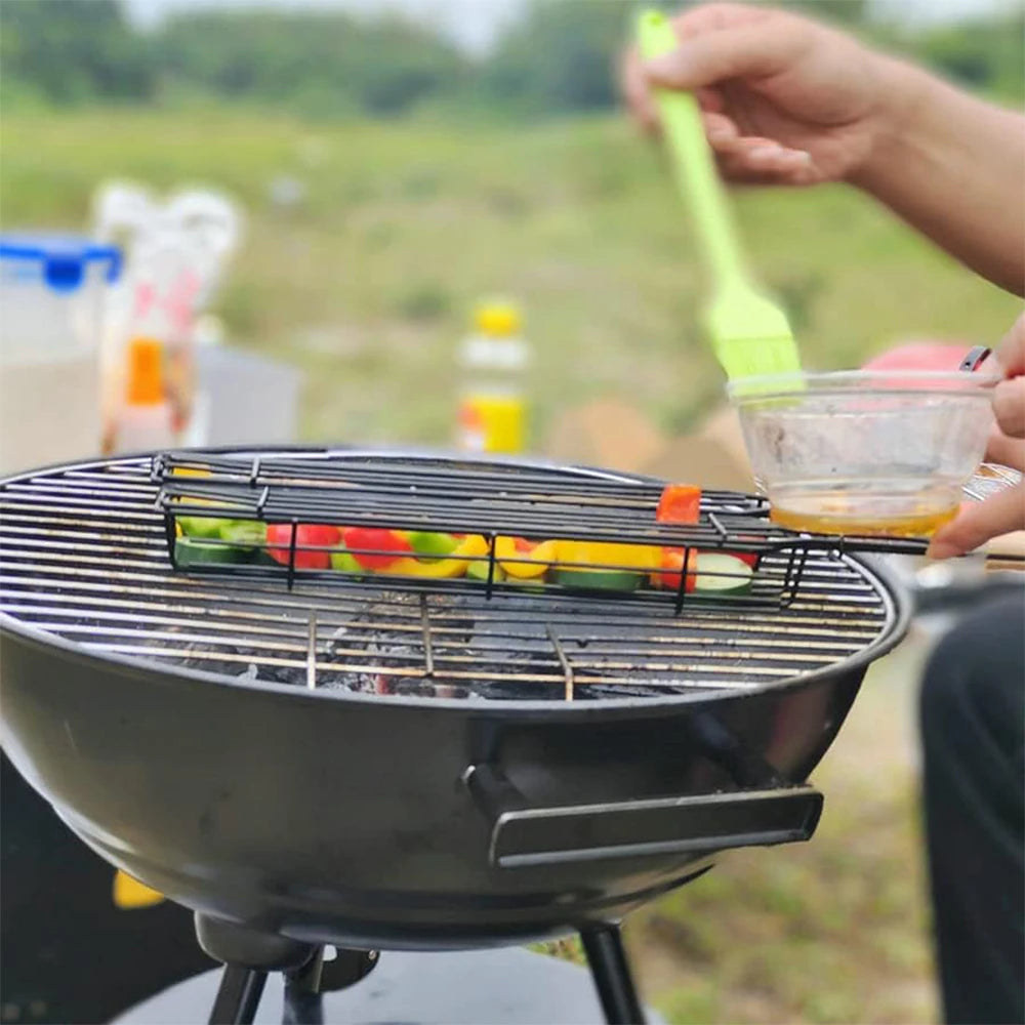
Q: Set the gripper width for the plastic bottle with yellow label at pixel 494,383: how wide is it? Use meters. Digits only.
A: 0.066
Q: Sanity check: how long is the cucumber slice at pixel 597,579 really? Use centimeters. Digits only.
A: 4.2
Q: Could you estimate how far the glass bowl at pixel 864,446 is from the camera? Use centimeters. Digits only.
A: 81.0
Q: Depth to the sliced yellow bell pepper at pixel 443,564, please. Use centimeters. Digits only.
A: 91.7
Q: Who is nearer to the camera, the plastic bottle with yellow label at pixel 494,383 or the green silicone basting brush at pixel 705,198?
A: green silicone basting brush
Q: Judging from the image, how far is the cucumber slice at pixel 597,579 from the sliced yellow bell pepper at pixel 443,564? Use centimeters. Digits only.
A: 7.4
